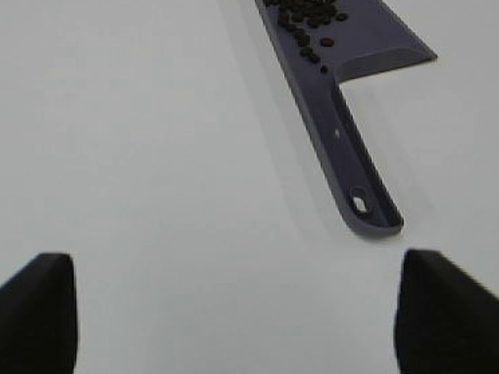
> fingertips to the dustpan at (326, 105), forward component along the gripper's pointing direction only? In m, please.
Around 0.360 m to go.
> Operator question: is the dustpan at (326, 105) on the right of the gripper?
yes
